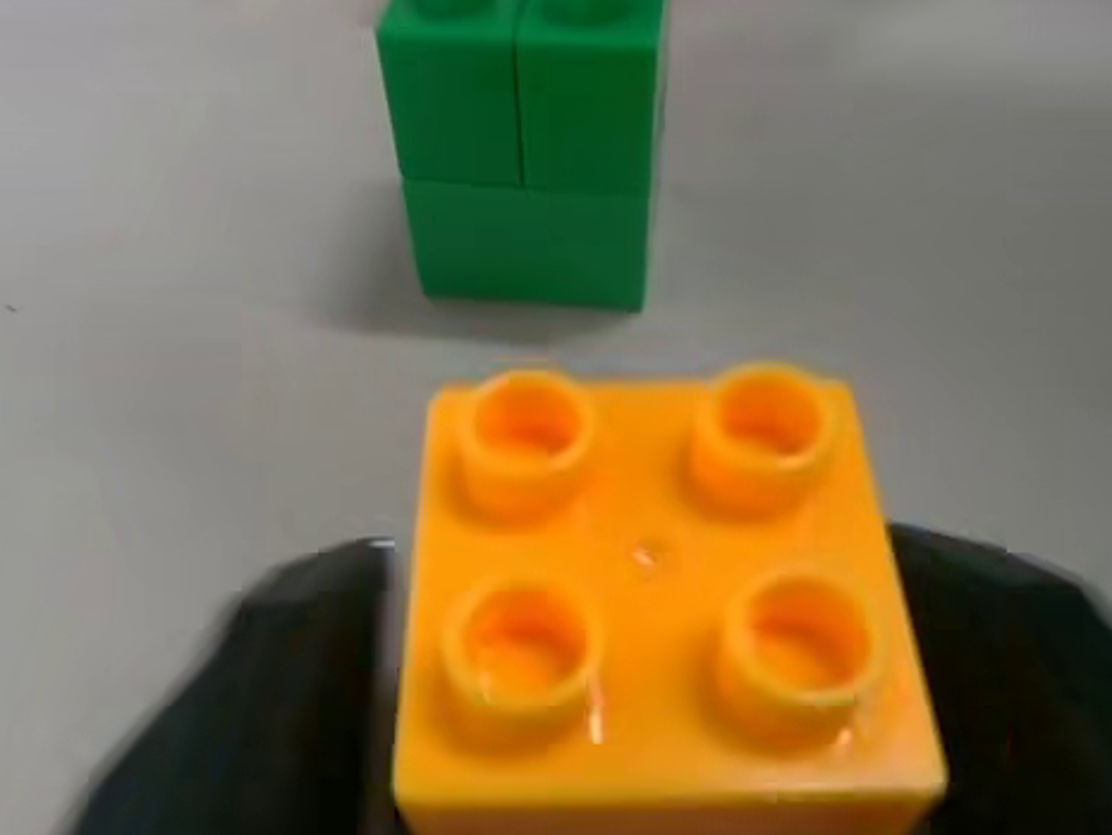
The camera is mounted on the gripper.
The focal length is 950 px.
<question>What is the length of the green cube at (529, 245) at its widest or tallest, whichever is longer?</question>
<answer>2.9 centimetres.</answer>
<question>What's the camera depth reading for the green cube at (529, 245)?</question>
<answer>11.7 centimetres.</answer>
